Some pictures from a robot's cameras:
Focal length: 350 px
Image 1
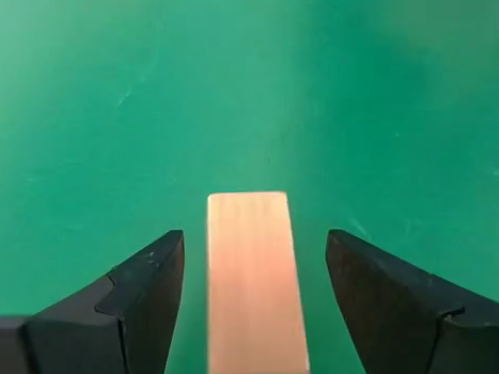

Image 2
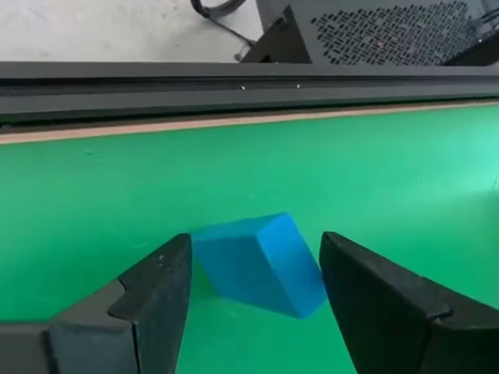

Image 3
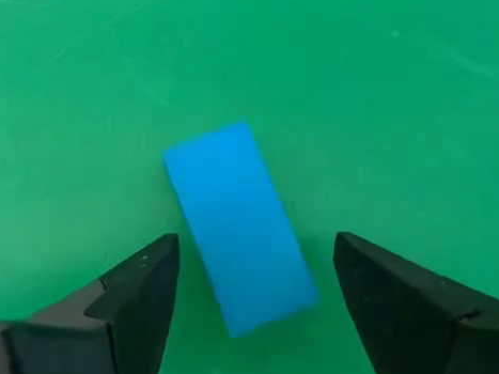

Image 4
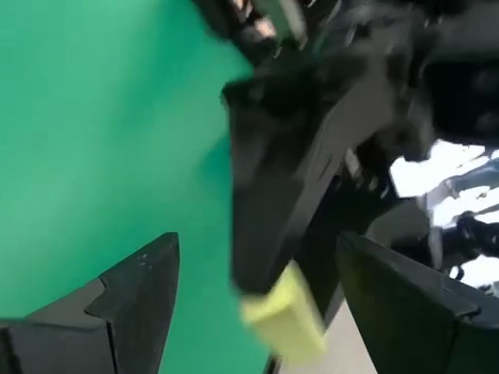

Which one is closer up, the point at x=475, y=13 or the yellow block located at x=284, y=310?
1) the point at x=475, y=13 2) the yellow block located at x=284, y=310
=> 2)
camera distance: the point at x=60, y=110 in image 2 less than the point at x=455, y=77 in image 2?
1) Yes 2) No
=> 1)
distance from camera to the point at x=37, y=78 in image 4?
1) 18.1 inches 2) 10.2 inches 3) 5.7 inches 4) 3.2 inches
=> 2)
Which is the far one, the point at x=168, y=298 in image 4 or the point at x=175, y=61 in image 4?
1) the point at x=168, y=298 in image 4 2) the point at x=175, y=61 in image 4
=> 2)
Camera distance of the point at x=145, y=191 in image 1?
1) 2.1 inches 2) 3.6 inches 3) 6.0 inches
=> 3)
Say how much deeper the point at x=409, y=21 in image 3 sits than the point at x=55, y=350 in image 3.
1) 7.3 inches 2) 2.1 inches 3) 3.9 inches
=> 3)
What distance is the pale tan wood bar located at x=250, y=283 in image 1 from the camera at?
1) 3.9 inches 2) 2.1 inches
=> 1)
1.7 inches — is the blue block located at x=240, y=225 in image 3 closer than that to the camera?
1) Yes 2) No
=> 2)
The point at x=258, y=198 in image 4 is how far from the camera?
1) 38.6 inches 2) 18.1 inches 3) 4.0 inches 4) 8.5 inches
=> 3)
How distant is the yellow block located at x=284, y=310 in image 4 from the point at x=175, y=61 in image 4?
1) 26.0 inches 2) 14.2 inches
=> 2)
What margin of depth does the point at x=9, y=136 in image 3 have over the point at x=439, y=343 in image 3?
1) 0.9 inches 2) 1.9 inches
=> 2)
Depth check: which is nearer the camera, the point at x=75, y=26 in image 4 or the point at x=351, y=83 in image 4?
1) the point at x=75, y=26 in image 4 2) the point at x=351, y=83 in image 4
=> 2)
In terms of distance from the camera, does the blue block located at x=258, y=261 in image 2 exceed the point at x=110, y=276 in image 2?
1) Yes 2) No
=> 2)
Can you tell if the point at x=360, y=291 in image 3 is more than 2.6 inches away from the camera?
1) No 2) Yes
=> 2)
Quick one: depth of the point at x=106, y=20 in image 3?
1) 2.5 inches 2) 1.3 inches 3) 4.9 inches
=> 3)
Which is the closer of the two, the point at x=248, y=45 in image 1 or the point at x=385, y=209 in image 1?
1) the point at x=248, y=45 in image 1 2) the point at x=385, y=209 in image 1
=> 2)
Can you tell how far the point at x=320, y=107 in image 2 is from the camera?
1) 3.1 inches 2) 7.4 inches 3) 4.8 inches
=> 2)
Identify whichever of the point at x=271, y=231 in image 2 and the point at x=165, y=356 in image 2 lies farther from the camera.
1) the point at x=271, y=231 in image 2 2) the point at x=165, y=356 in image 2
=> 1)
